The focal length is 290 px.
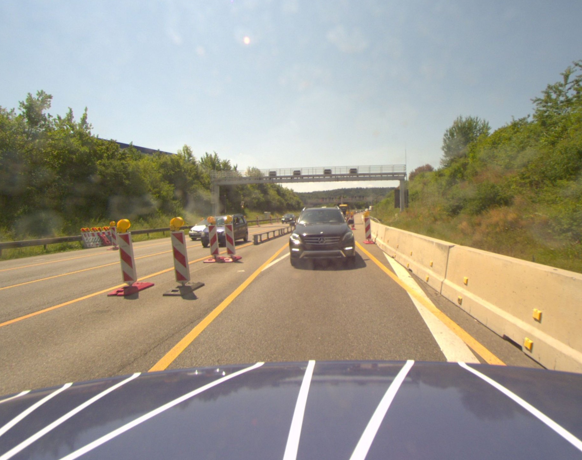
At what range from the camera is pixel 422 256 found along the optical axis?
251 inches

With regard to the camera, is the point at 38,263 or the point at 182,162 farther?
the point at 182,162

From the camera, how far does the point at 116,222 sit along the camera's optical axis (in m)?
26.7

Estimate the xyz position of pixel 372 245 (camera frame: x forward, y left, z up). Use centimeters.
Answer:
(1353, -393, -70)

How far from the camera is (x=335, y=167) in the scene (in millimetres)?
38576

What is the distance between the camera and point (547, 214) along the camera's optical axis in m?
8.77

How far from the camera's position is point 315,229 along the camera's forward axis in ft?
29.8

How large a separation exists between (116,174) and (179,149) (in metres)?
23.1

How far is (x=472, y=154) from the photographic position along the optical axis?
30.6 metres

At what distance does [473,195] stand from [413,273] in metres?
10.3

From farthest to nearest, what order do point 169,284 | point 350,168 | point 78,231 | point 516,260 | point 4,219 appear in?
point 350,168
point 78,231
point 4,219
point 516,260
point 169,284

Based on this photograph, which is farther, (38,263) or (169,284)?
(38,263)

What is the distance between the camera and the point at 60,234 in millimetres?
20833

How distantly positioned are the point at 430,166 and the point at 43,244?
80.2 meters

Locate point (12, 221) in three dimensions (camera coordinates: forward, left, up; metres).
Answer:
(19.87, 17.50, 0.64)

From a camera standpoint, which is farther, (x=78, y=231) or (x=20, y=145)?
(x=20, y=145)

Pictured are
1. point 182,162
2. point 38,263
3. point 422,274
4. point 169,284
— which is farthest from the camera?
point 182,162

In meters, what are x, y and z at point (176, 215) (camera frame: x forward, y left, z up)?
(36.64, 13.73, 1.84)

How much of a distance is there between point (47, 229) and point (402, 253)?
895 inches

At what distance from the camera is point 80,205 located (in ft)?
84.5

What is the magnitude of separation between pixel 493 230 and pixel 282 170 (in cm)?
3182

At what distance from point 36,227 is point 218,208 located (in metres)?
23.0

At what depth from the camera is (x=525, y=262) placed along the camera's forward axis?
8131 mm
